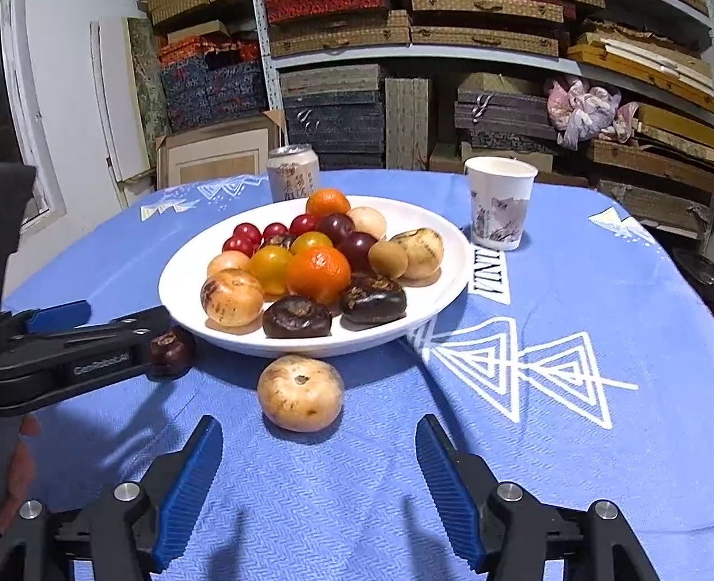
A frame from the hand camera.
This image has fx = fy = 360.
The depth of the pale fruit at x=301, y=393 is 169 millimetres.
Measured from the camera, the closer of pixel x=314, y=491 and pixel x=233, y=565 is pixel x=233, y=565.
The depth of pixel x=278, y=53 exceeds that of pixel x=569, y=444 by 1001 millimetres.
